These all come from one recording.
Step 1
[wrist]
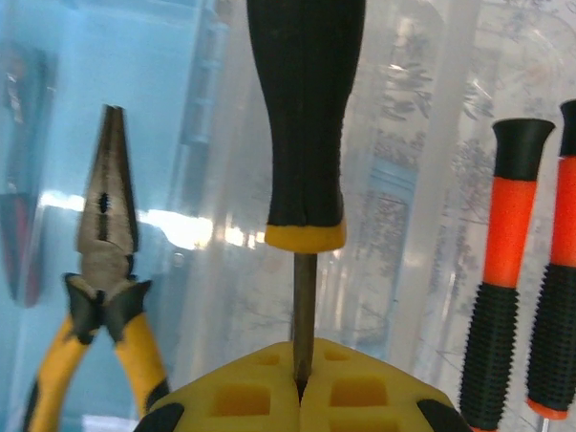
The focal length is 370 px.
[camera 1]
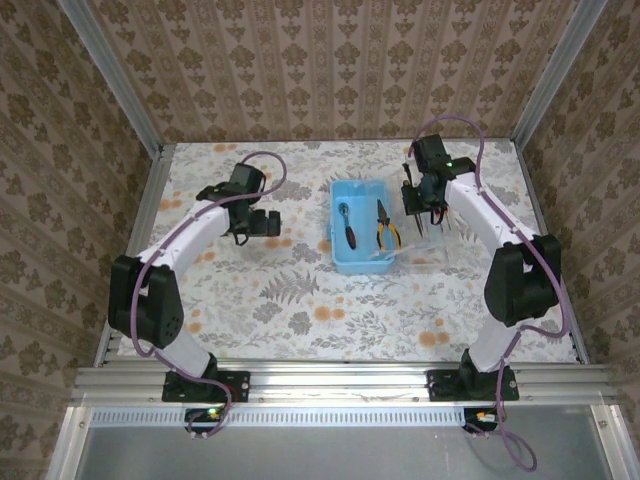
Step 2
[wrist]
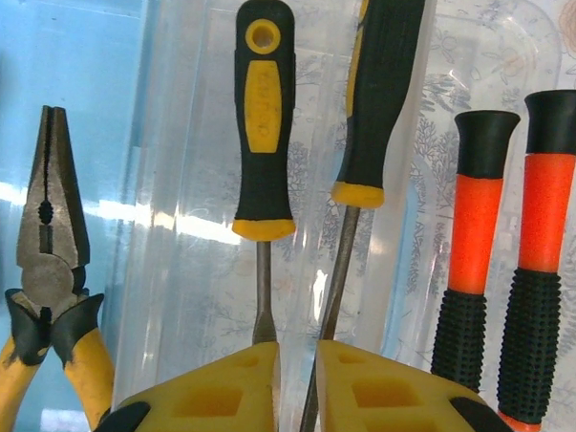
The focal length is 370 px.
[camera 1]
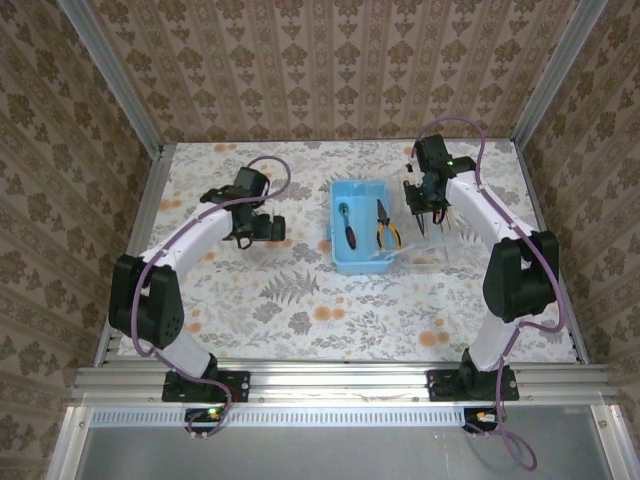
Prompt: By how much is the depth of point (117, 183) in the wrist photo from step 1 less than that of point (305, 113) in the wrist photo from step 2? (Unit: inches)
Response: 2.9

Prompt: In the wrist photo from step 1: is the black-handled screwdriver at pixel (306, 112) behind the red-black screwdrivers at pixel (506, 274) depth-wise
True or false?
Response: false

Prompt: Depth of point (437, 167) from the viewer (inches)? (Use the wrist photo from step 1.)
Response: 8.8

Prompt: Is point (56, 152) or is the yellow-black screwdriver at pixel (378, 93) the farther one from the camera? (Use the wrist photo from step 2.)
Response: point (56, 152)

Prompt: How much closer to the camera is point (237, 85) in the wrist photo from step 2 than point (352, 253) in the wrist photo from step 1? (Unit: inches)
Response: 5.2

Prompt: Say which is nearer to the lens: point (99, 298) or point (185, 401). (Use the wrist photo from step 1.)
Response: point (185, 401)

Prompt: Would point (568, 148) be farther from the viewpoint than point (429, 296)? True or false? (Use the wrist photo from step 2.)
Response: false

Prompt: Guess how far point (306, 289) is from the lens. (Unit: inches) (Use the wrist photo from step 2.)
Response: 8.6

